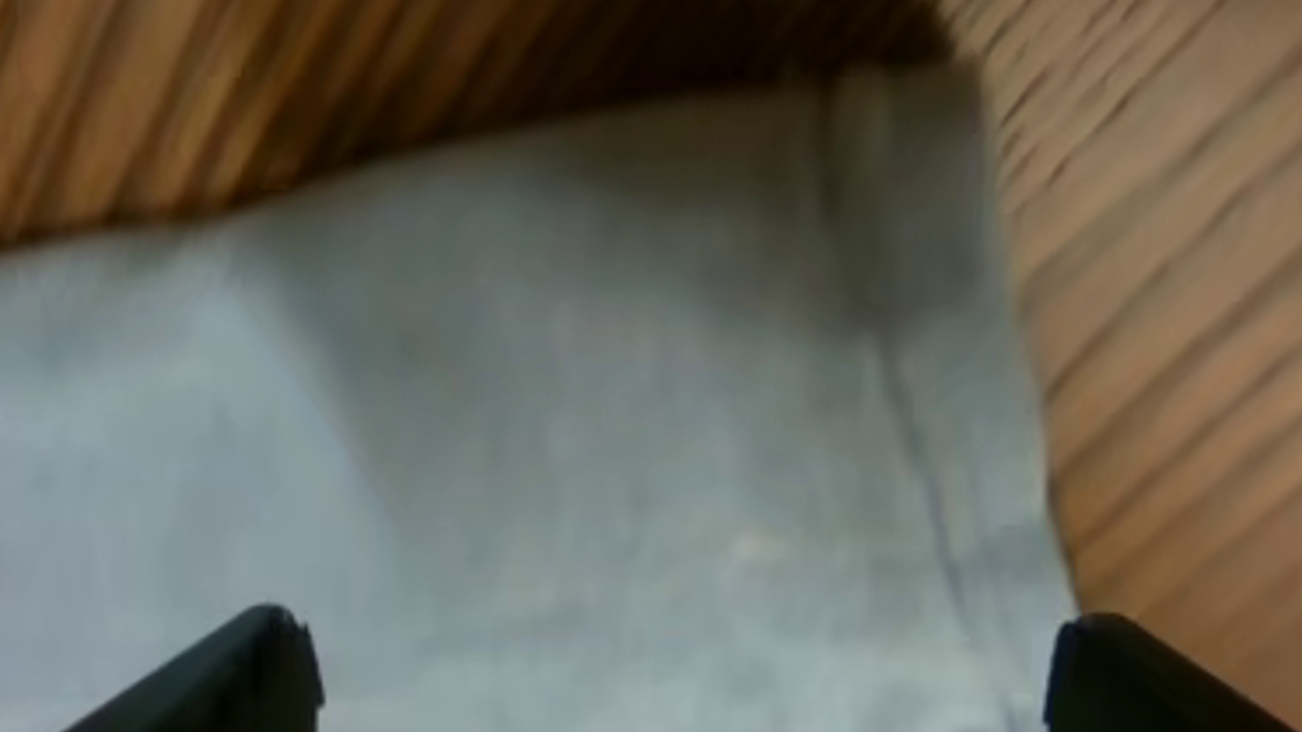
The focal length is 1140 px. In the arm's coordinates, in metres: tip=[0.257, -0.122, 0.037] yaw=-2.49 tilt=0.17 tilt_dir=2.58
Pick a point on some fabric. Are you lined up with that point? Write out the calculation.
Fabric: at (561, 404)
Where the gripper would land: (656, 339)
Offset right in the image ≈ -0.012 m
Offset up in the image ≈ -0.009 m
Image right, in the arm's axes = (cos(yaw), sin(yaw)) = (cos(-2.49), sin(-2.49)) = (-0.795, -0.606)
Image up, in the arm's axes = (-sin(yaw), cos(yaw)) = (0.606, -0.795)
Move = offset right × image right + offset up × image up = -0.012 × (-0.795, -0.606) + (-0.009) × (0.606, -0.795) = (0.004, 0.014) m
New position = tip + move = (0.257, -0.122) + (0.004, 0.014) = (0.261, -0.108) m
Distance to move = √(0.004² + 0.014²) = 0.015 m
Lined up (within 0.02 m)? 0.015 < 0.02, so yes
